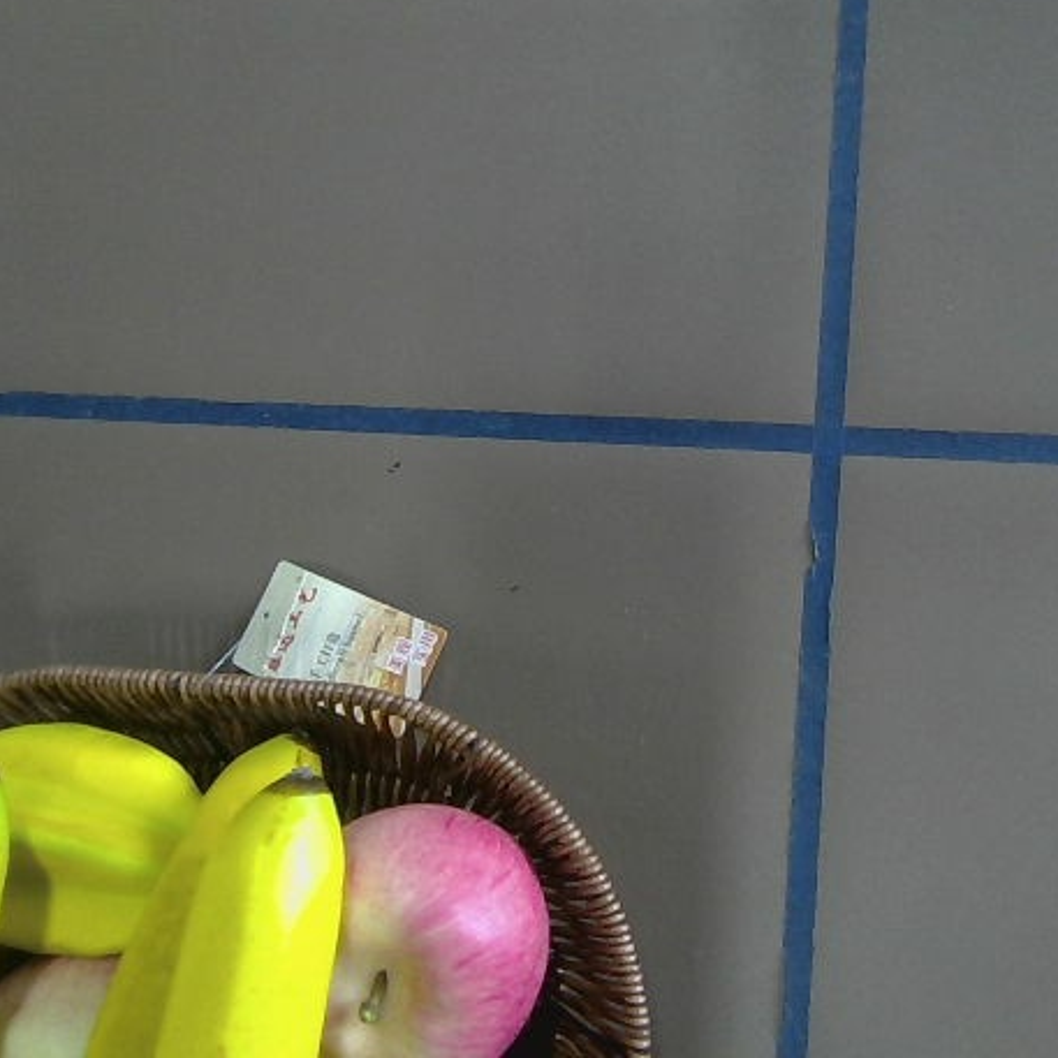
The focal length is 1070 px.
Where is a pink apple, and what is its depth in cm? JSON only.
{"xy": [443, 952], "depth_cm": 30.3}
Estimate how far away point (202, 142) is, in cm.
42.5
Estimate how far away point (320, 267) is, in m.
0.413
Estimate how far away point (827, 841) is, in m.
0.369
